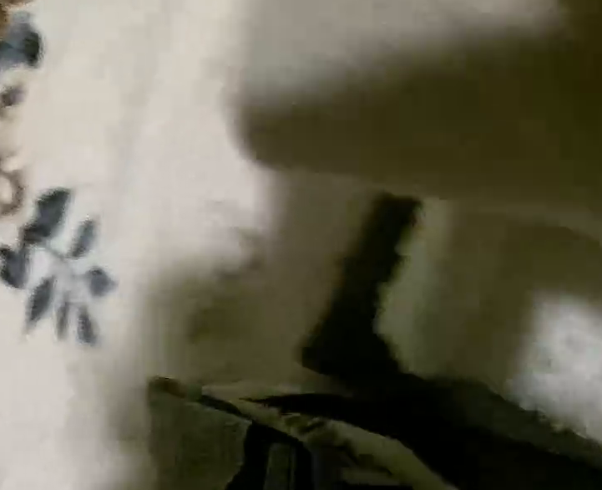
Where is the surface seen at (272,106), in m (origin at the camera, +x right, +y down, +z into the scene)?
(-0.010, -0.052, 0.188)

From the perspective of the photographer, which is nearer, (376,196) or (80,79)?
(376,196)

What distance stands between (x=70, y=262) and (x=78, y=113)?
0.074 meters

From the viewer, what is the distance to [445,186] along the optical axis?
0.160 m

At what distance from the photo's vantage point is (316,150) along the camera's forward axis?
178mm

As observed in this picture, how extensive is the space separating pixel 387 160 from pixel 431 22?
0.198 ft

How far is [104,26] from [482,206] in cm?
20.3

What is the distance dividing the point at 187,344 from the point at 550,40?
16.9 cm

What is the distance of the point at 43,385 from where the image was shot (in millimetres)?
188

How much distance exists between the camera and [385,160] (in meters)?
0.169

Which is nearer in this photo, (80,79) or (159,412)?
(159,412)

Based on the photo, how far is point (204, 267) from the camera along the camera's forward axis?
17.9cm

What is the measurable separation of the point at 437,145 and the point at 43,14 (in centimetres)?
24.3

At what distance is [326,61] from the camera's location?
18.7 cm

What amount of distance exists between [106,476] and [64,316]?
67 mm

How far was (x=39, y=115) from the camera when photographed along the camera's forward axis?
23.2 cm

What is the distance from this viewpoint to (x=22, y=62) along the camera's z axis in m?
0.251

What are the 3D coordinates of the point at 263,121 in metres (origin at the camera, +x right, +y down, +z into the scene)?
(-0.014, -0.046, 0.188)

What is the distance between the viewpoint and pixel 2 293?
0.209 metres

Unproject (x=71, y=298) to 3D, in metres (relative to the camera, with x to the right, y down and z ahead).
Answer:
(-0.093, 0.019, 0.194)
